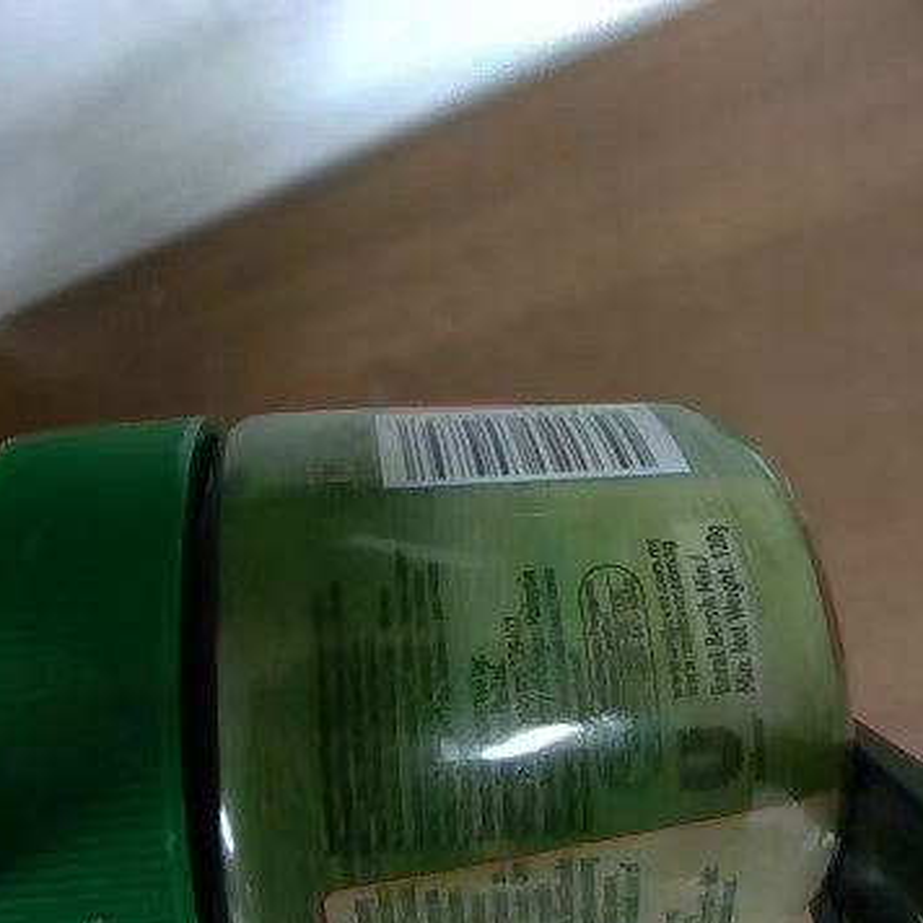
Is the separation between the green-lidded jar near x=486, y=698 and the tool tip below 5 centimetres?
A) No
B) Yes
B) Yes
